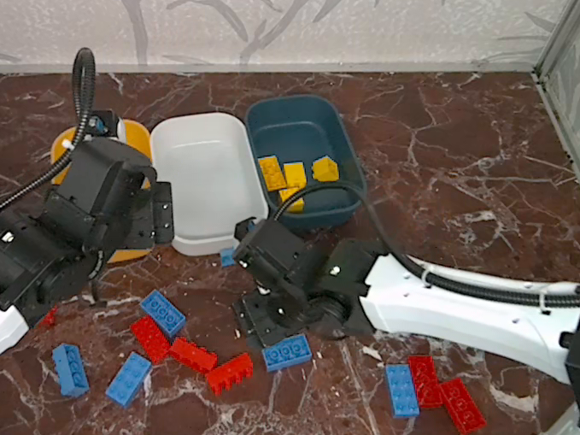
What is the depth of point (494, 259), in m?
0.979
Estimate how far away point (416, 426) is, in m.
0.819
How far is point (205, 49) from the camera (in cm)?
123.3
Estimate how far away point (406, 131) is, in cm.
113.9
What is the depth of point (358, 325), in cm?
60.5
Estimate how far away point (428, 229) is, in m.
1.013
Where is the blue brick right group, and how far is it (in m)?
(401, 386), 0.839 m
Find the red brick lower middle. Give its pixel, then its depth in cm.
(229, 375), 83.6 cm
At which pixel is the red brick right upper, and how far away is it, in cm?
(427, 379), 84.0 cm
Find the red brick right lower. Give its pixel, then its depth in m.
(465, 413), 0.813 m
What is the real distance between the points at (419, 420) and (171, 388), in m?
0.329
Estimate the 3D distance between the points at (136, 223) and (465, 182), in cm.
65.0
